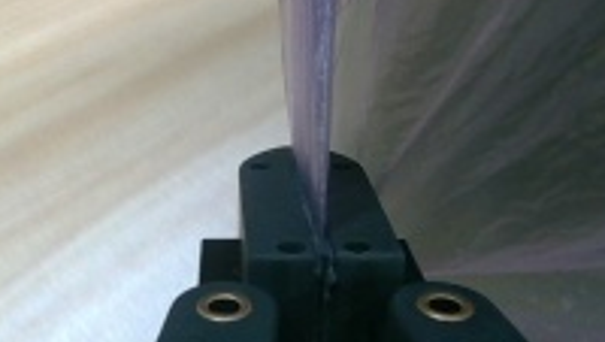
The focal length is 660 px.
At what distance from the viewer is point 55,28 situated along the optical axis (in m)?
0.258

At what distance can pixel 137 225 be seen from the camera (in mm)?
204

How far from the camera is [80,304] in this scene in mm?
184

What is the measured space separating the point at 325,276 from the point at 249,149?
15.1 cm

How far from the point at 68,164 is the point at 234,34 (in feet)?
0.304

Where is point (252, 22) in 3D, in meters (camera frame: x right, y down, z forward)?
(-0.022, -0.062, 0.278)

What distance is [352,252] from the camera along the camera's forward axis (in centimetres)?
8.5

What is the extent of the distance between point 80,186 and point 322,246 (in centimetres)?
14.7

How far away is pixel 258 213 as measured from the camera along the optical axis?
9.1cm

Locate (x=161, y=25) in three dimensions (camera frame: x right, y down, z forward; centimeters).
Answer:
(-5.8, -6.0, 26.8)

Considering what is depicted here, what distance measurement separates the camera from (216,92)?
247mm

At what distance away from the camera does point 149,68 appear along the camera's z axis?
0.824 ft

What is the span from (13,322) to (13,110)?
8.4 cm

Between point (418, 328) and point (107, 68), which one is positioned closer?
point (418, 328)

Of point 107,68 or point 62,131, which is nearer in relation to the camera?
point 62,131

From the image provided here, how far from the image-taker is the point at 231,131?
23.5 cm

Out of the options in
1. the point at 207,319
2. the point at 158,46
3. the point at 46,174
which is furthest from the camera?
the point at 158,46
